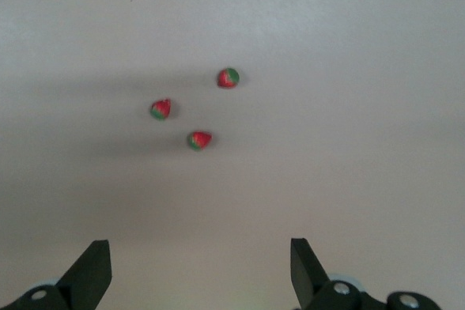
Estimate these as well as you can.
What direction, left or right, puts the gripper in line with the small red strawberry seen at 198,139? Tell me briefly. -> I'd say left.
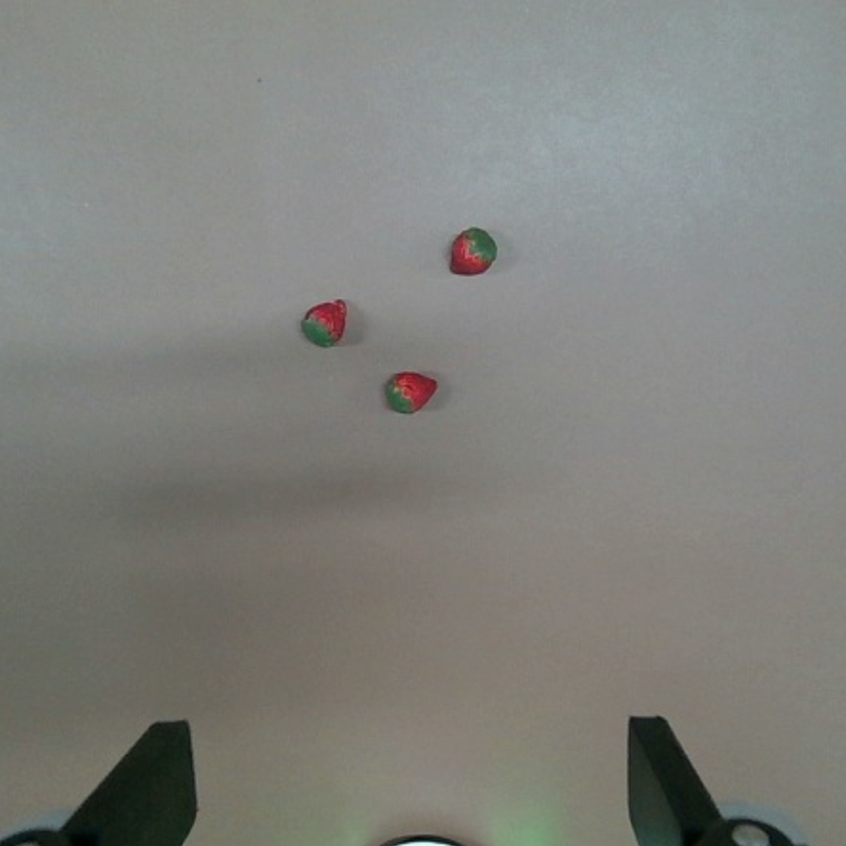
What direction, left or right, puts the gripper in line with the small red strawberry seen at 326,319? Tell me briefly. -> I'd say left.
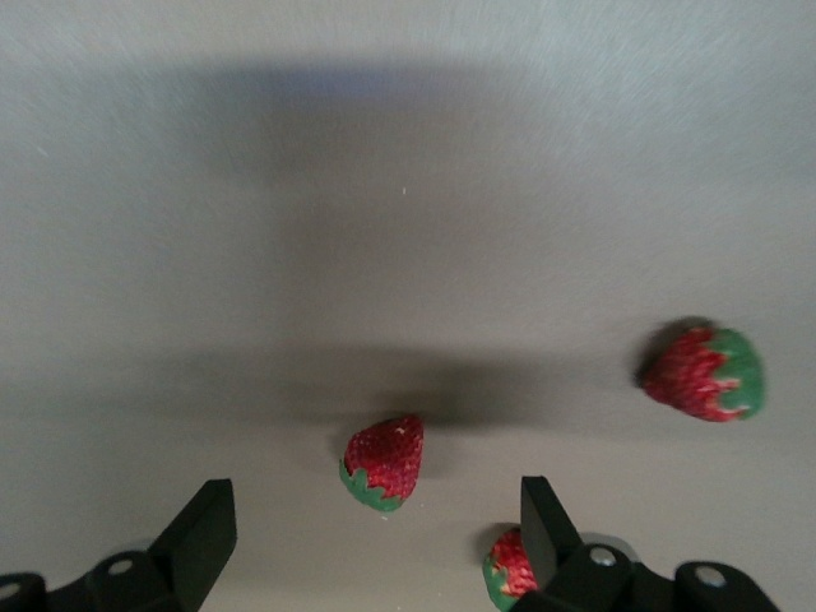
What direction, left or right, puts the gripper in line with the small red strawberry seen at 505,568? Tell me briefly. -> I'd say right.
